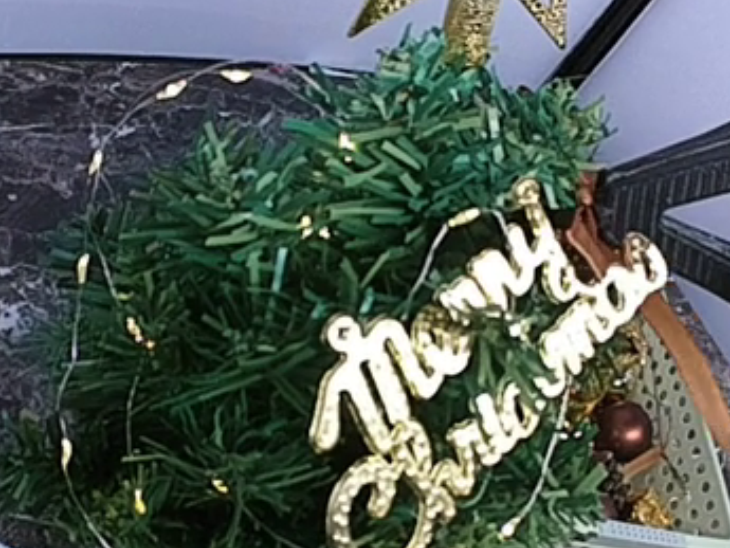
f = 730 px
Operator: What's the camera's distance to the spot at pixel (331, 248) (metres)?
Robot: About 0.150 meters
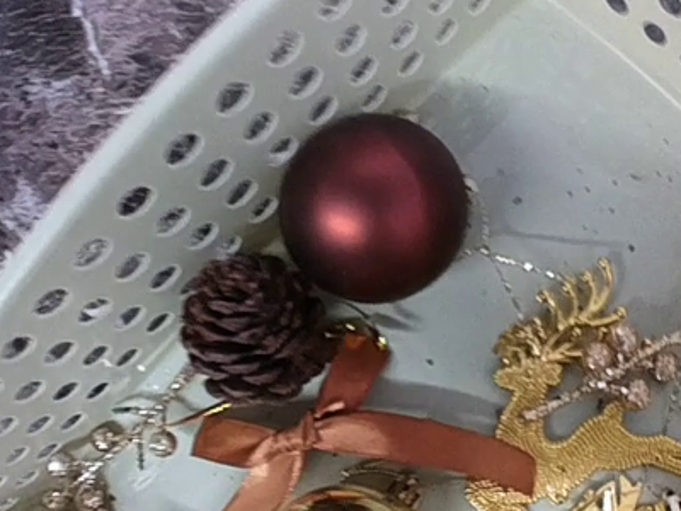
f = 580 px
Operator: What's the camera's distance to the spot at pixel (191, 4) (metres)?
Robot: About 0.208 meters
